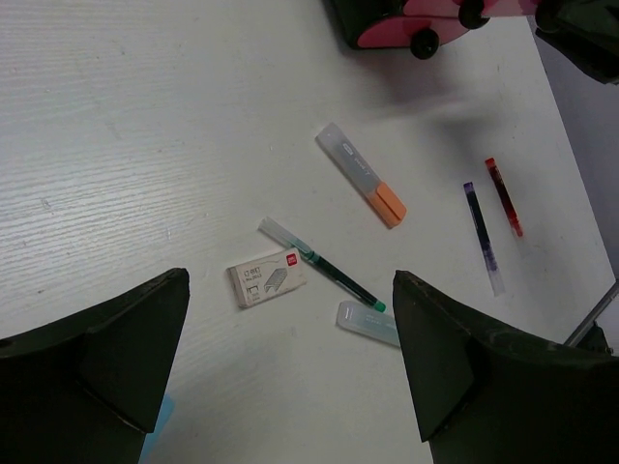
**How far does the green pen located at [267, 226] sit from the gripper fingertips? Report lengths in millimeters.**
That's about 154 mm.

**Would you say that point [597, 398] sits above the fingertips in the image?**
No.

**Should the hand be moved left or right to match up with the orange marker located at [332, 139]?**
Going by the photo, right.

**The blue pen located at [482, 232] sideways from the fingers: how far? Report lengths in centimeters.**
Roughly 22.3 cm right.

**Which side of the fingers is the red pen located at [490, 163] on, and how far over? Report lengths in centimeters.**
Maybe 25.3 cm right.

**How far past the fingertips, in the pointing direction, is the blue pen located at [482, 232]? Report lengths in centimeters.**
Estimated 21.4 cm.

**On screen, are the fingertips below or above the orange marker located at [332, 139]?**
The fingertips appear below the orange marker located at [332, 139] in the photo.

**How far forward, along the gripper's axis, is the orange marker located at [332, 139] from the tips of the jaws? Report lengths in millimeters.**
About 205 mm.

